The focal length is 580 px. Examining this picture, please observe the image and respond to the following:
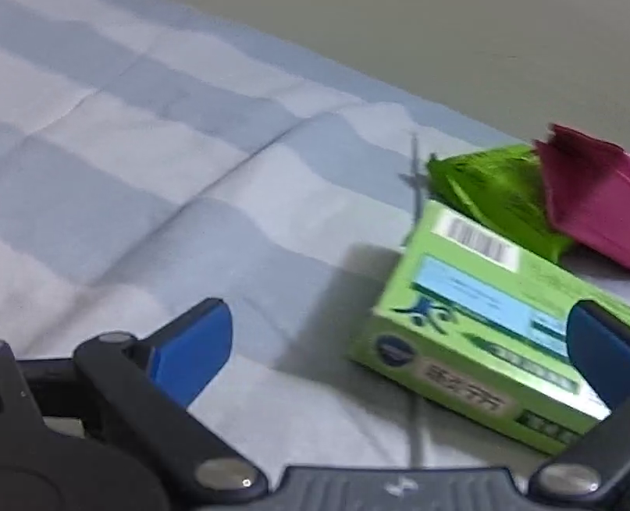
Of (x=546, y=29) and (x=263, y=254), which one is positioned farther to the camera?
(x=546, y=29)

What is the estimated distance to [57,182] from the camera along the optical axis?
22.7 centimetres

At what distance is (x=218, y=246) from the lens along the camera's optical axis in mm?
224

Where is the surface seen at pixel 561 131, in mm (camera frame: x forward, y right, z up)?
(286, 131, 64)

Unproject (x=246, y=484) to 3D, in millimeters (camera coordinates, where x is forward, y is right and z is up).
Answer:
(67, -9, -28)

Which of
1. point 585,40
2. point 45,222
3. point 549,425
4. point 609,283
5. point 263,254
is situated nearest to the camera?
point 549,425

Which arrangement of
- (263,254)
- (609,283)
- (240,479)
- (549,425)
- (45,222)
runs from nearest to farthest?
(240,479) → (549,425) → (45,222) → (263,254) → (609,283)

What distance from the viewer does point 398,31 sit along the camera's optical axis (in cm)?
40.1

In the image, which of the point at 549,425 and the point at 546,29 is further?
the point at 546,29

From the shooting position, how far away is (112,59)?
0.318 metres

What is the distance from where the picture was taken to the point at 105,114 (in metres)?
0.274

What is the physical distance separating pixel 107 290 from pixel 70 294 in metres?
0.014

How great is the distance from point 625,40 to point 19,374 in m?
0.424

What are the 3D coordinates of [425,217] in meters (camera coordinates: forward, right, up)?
(0.230, 0.044, 0.015)

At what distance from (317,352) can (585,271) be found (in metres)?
0.172

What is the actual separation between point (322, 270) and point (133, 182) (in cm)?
8.9

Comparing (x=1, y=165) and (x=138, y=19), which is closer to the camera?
(x=1, y=165)

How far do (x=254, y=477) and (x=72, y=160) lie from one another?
210mm

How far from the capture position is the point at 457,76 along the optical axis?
0.410 meters

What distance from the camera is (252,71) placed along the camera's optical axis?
0.362 meters

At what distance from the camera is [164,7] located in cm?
40.1

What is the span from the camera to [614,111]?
15.49 inches

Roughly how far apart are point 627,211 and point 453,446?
0.155 meters
